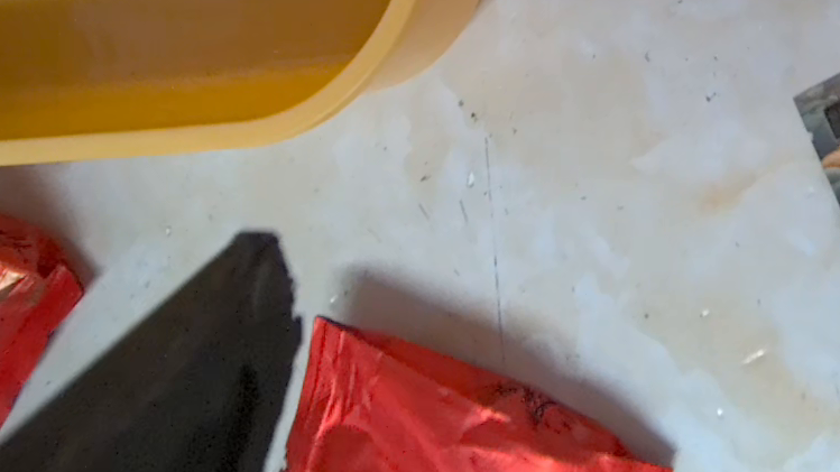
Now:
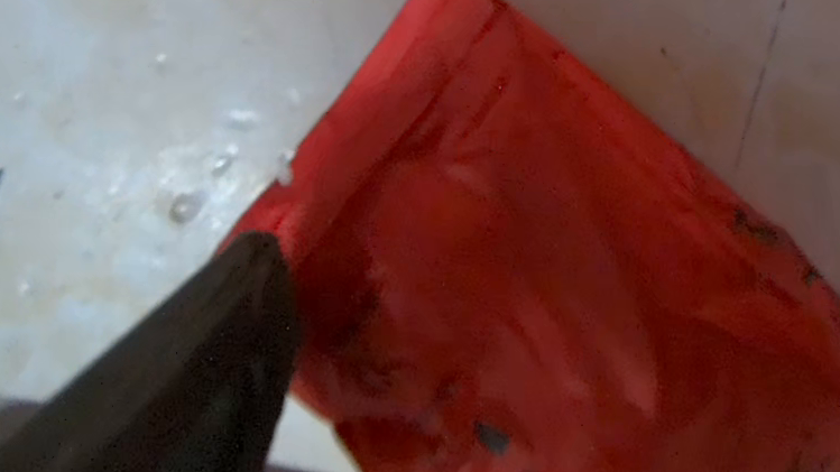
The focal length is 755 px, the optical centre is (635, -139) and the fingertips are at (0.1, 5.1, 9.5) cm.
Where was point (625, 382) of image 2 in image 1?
out of view
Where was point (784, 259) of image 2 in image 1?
[521, 400]
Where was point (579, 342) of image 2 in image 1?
out of view
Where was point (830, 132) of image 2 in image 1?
[541, 319]
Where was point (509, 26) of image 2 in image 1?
[355, 336]
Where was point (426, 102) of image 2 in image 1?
[328, 393]
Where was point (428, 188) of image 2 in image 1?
[340, 437]
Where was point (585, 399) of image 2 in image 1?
out of view
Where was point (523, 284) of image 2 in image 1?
[387, 466]
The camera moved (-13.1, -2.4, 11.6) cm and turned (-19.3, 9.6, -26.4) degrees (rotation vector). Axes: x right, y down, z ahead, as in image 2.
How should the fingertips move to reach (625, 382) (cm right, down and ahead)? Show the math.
Match in image 1: out of view, so can't triangulate
Estimated depth ≈ 10.0 cm
Right of the camera ≈ -0.1 cm
Down from the camera ≈ 6.5 cm
Offset = (right, down, depth) - fingertips = (-0.1, 6.5, 10.0) - (0.1, 5.1, 9.5) = (-0.2, 1.4, 0.5) cm
Would the fingertips close on that exact spot? maybe
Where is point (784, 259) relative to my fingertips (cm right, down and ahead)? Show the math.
Match in image 1: (521, 400)
Lens distortion: small
Without the rotation = (521, 400) rotated by (19.3, -9.6, 26.4) degrees = (259, -12)
Disparity in x = 259 - 784 = -525 px
Pixels from centre = 259 - 635 = -376 px
Depth = (focal length * move right - pixels from centre * move ahead) / disparity = (755 * (-13.1) - (-376) * 11.6) / (-525) = (-9890.5 - (-4361.6)) / (-525) = -5528.9 / (-525) = 10.5 cm
Right of the camera ≈ 2.1 cm
Down from the camera ≈ 5.2 cm
Offset = (right, down, depth) - fingertips = (2.1, 5.2, 10.5) - (0.1, 5.1, 9.5) = (2.0, 0.1, 1.0) cm
Would the fingertips close on that exact spot? maybe
